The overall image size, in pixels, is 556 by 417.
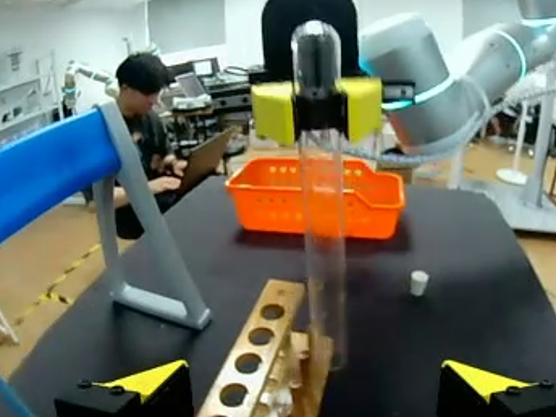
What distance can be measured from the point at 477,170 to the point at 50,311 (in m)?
3.737

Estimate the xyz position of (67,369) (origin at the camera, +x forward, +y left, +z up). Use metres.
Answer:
(0.335, 0.270, -0.190)

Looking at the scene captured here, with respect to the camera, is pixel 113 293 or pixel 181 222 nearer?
pixel 113 293

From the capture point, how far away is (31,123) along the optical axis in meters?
3.699

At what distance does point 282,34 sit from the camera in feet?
0.708

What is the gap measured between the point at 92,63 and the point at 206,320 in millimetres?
5633

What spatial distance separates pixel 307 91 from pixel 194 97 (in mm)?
2582

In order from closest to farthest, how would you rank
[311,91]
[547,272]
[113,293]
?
[311,91], [113,293], [547,272]

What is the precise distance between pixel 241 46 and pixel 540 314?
18.698 feet

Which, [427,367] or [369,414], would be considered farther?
[427,367]

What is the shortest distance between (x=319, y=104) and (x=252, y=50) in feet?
18.577

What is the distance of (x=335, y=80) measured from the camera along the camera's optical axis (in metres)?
0.132

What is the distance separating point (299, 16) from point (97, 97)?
18.176 ft

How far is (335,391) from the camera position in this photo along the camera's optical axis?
0.297m

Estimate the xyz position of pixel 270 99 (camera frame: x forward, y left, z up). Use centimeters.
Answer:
(14.2, 0.4, 4.7)

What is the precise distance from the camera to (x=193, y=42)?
211.92 inches

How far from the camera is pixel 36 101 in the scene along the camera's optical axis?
3.711m

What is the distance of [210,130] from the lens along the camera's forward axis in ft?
11.140

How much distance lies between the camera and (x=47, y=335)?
15.31 inches

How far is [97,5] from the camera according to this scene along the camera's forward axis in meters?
4.296

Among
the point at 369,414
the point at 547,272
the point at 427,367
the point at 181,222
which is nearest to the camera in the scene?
the point at 369,414

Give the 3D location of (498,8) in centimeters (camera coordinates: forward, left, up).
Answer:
(375.2, -319.0, 316.0)
